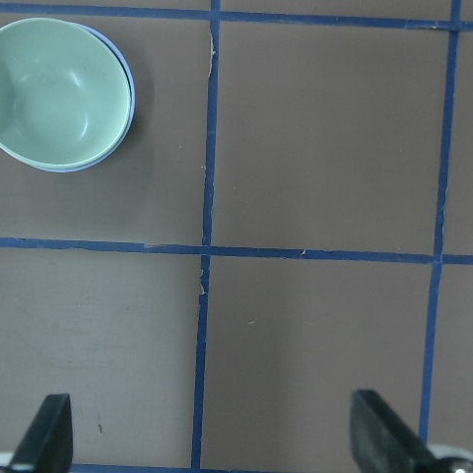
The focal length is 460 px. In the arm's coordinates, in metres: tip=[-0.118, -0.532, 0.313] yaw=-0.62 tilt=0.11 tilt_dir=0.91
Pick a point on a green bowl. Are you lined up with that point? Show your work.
Green bowl: at (48, 93)
Going straight down, the gripper lands at: (185, 291)
Gap right in the image ≈ -0.133 m
Gap up in the image ≈ 0.205 m
Image right, in the arm's axes = (cos(yaw), sin(yaw)) = (cos(-0.62), sin(-0.62)) = (0.814, -0.581)
Image up, in the arm's axes = (-sin(yaw), cos(yaw)) = (0.581, 0.814)
Move = gap right × image right + gap up × image up = -0.133 × (0.814, -0.581) + 0.205 × (0.581, 0.814) = (0.011, 0.244) m
New position = tip + move = (-0.118, -0.532) + (0.011, 0.244) = (-0.107, -0.288) m
Length of the move = √(0.011² + 0.244²) = 0.244 m
Lined up (within 0.02 m)? 0.244 ≥ 0.02, so no
